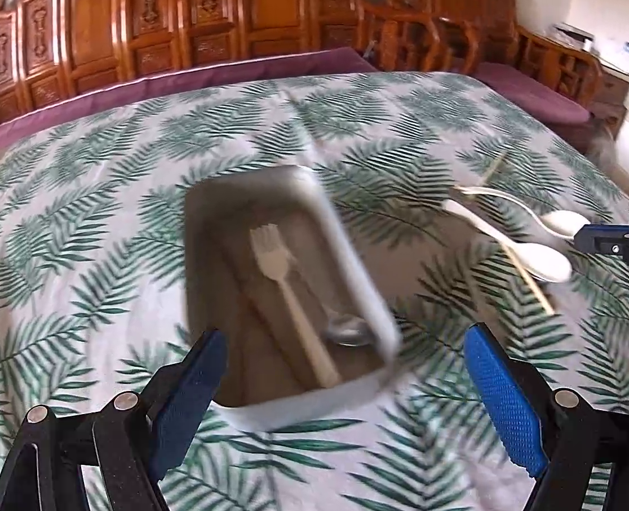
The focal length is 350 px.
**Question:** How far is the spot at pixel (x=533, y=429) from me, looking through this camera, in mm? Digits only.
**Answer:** 64

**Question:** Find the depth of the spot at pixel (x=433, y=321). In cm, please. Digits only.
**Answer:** 26.4

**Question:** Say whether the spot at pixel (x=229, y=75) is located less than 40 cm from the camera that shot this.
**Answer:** no

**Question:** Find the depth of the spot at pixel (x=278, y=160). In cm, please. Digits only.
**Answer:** 41.8

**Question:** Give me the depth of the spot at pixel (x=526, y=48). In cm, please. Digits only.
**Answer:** 118.1

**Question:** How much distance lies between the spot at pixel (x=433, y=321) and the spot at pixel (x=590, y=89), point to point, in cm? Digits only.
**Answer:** 139.5

